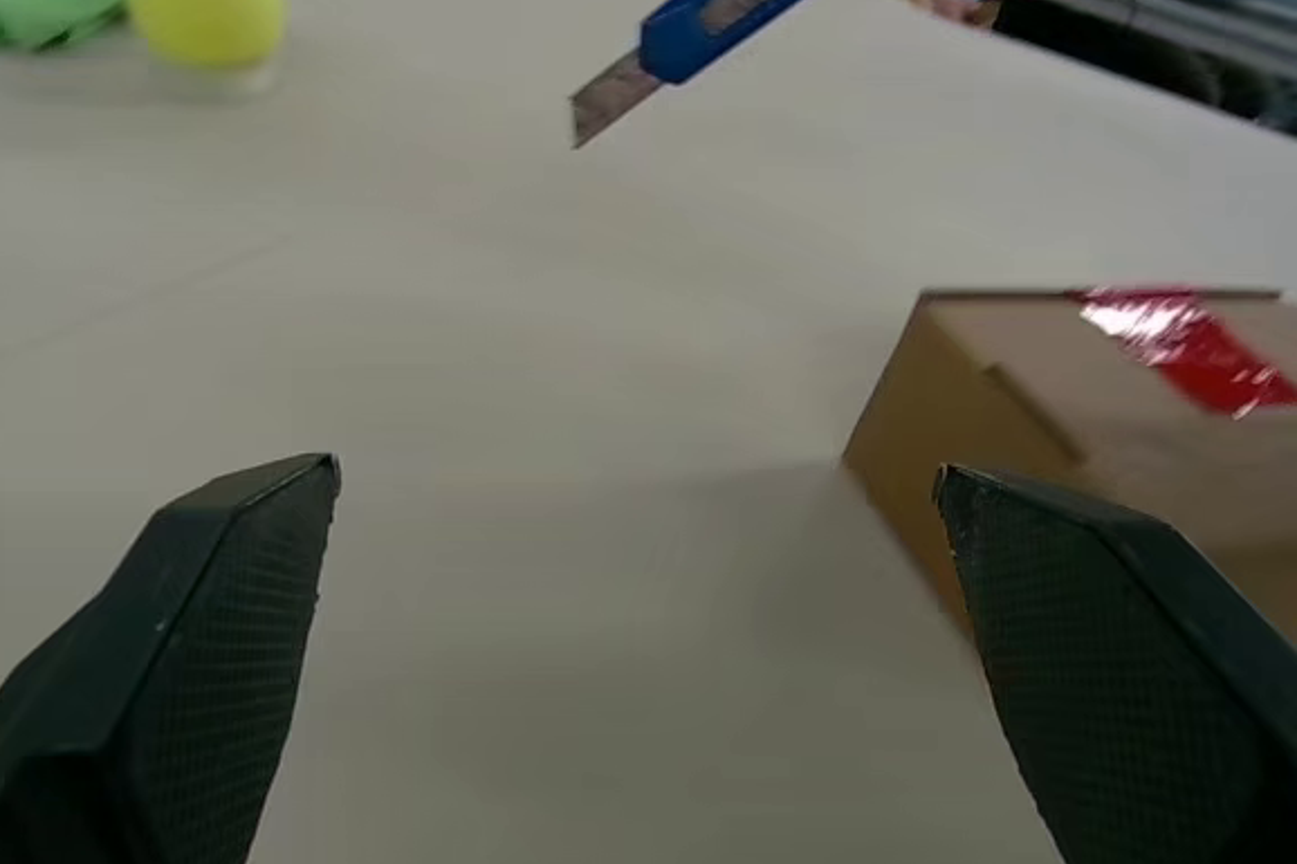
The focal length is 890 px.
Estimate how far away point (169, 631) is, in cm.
6.3
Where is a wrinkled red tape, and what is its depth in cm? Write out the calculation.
Pixel: (1165, 331)
Edges: (1119, 290), (1272, 408)
Apparent size = √((1272 - 1119)² + (408 - 290)²) = 193 px
Actual size ≈ 4.6 cm
Distance = focal length × actual size / apparent size = 890 × 4.6 / 193 = 21.2 cm
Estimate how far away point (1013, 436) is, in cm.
19.2
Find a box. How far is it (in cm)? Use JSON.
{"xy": [1089, 389], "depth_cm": 19.6}
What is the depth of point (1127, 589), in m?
0.071
